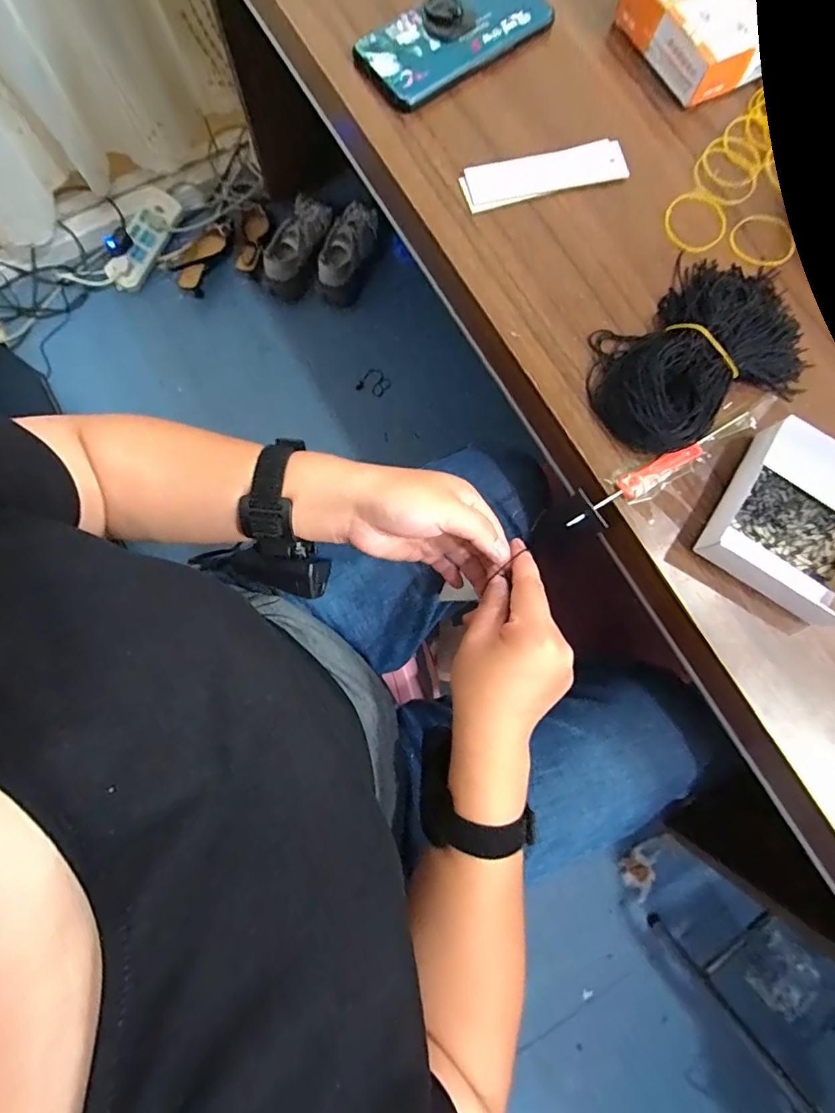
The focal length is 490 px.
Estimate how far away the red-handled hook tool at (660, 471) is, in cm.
33.9
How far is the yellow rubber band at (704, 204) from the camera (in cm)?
38.2
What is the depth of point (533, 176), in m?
0.377
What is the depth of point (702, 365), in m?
0.327
